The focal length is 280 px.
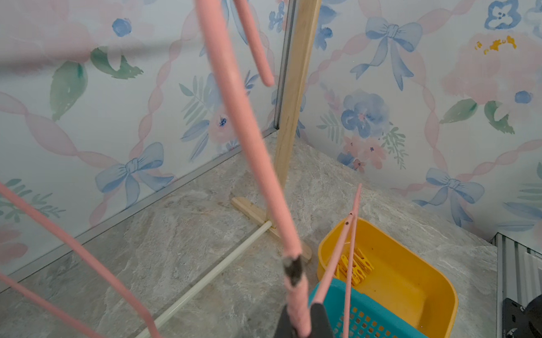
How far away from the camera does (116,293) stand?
0.491 m

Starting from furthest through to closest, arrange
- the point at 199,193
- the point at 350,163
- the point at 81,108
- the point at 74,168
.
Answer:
the point at 350,163
the point at 199,193
the point at 74,168
the point at 81,108

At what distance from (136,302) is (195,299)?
87 millimetres

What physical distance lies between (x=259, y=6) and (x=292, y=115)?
1.267ft

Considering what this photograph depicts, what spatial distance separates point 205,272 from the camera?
53.4cm

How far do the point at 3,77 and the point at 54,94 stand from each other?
0.057 metres

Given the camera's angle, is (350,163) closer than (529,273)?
No

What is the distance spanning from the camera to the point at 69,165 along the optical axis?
51.4 cm

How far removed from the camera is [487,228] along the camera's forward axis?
699 millimetres

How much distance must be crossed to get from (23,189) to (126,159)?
15.6 cm

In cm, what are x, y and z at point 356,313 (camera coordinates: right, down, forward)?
(13.0, 20.3, 41.2)

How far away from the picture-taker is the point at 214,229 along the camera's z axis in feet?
1.994

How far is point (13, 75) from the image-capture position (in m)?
0.407

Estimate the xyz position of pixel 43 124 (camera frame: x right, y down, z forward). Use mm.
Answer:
(-336, -63, 459)

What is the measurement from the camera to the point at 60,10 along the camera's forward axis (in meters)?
0.412

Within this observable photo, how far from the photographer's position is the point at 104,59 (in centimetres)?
48.2

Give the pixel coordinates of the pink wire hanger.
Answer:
(238,98)

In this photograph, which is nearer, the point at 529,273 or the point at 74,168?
the point at 74,168
